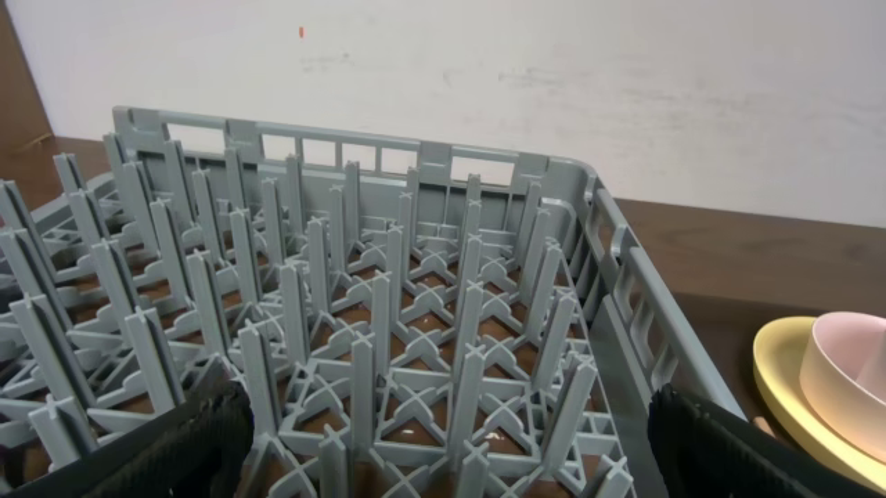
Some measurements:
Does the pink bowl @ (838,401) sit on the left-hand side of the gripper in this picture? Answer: No
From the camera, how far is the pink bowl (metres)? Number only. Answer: 0.296
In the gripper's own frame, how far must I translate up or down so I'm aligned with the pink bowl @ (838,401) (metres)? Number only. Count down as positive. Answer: 0.149
